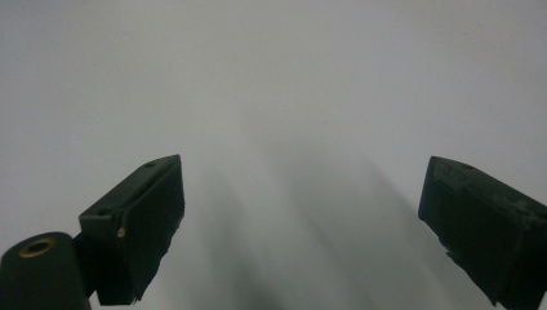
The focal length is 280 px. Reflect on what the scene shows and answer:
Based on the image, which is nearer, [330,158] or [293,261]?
[293,261]

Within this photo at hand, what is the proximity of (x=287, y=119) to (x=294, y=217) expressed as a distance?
0.07m

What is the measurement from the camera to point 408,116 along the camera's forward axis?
0.18 meters

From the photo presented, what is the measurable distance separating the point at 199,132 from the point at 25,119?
110 mm

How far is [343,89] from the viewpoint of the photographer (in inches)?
7.62

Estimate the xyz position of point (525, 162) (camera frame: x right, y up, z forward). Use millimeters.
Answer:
(149, -4, 164)

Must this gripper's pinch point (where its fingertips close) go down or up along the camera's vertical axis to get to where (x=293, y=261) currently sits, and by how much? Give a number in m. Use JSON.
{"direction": "down", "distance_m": 0.044}

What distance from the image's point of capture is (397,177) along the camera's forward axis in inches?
6.18

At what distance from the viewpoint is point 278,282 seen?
12.7cm

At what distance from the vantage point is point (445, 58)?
214 millimetres

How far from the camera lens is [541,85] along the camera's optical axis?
0.653 ft

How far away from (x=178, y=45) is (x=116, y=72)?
0.05 metres

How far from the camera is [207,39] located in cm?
22.0

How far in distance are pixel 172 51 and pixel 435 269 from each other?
21.8 cm

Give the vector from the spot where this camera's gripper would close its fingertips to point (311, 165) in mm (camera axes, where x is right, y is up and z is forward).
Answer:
(13, 0, 48)

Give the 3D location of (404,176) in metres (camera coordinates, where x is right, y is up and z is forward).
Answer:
(0.074, -0.012, 0.157)

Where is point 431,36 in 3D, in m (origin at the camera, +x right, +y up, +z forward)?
(0.130, 0.097, 0.228)

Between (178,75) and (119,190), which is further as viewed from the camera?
(178,75)

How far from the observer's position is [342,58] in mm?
211

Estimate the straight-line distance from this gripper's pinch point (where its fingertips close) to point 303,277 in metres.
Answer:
0.05

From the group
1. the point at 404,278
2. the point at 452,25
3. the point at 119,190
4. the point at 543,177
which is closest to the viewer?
the point at 119,190

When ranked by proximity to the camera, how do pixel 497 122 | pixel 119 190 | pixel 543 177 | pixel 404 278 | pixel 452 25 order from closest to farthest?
pixel 119 190
pixel 404 278
pixel 543 177
pixel 497 122
pixel 452 25

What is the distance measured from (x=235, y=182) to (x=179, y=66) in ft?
0.34

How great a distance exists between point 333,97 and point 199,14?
0.460 ft

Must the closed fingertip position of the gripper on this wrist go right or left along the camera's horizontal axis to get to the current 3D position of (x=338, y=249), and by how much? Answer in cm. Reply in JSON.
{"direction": "right", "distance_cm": 2.3}

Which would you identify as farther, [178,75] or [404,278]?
[178,75]

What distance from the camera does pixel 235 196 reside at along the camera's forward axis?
0.488 feet
